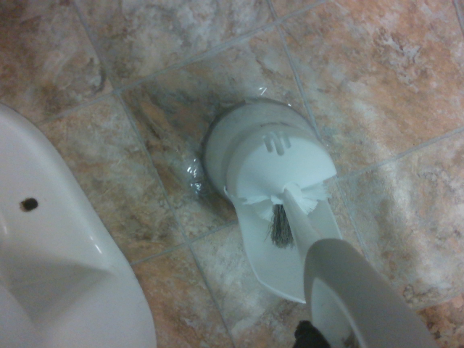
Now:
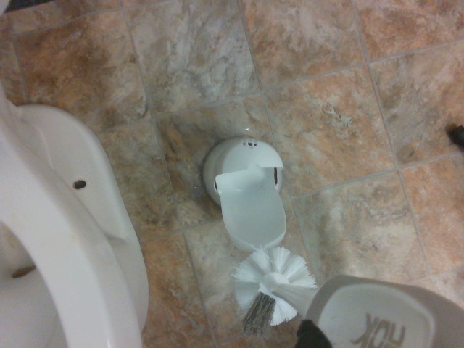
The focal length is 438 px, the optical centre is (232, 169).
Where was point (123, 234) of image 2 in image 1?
[106, 262]
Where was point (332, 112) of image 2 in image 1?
[389, 41]
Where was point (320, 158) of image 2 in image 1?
[374, 117]
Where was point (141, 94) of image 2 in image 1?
[89, 54]
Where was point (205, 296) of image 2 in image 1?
[230, 322]
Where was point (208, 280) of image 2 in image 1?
[231, 303]
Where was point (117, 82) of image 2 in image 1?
[47, 41]
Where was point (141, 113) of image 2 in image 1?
[97, 84]
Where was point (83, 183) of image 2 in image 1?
[34, 201]
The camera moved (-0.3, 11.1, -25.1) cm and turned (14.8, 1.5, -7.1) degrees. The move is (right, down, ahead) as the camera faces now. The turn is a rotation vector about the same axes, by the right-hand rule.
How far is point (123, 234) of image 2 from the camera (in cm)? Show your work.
Same point in image 1: (106, 262)
Lens distortion: small
With the camera's turn undone = (106, 262) rotated by (-14.8, -1.5, 7.1) degrees = (62, 372)
Disparity in y = 372 - 234 = 138 px
Pixels from centre = 372 - 169 = 203 px
Depth = (focal length * move down - pixels from centre * move ahead) / disparity = (438 * 11.1 - 203 * (-25.1)) / 138 = (4861.8 - (-5095.3)) / 138 = 9957.1 / 138 = 72.2 cm
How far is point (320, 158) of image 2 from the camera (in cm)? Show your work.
Same point in image 1: (374, 117)
Lens distortion: small
With the camera's turn undone = (374, 117) rotated by (-14.8, -1.5, 7.1) degrees = (361, 248)
Disparity in y = 248 - 158 = 90 px
Pixels from centre = 248 - 169 = 79 px
Depth = (focal length * move down - pixels from centre * move ahead) / disparity = (438 * 11.1 - 79 * (-25.1)) / 90 = (4861.8 - (-1982.9)) / 90 = 6844.7 / 90 = 76.1 cm
